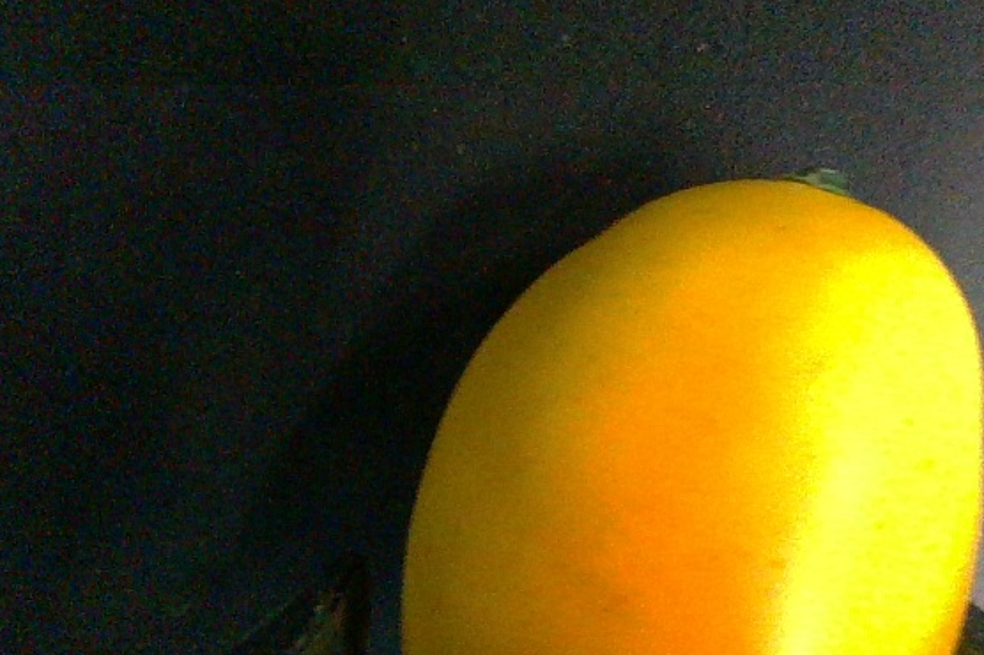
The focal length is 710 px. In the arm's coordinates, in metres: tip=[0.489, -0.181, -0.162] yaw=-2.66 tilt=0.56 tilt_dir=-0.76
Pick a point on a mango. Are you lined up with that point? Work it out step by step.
Mango: pixel (708, 505)
Going straight down, the gripper lands at: (622, 582)
Gap right in the image ≈ 0.012 m
Gap up in the image ≈ 0.015 m
Image right, in the arm's axes = (cos(yaw), sin(yaw)) = (cos(-2.66), sin(-2.66)) = (-0.886, -0.463)
Image up, in the arm's axes = (-sin(yaw), cos(yaw)) = (0.463, -0.886)
Move = gap right × image right + gap up × image up = 0.012 × (-0.886, -0.463) + 0.015 × (0.463, -0.886) = (-0.004, -0.019) m
Target = tip + move = (0.489, -0.181) + (-0.004, -0.019) = (0.485, -0.200) m
Distance to move = √((-0.004)² + (-0.019)²) = 0.019 m
Lined up (within 0.02 m)? 0.019 < 0.02, so yes
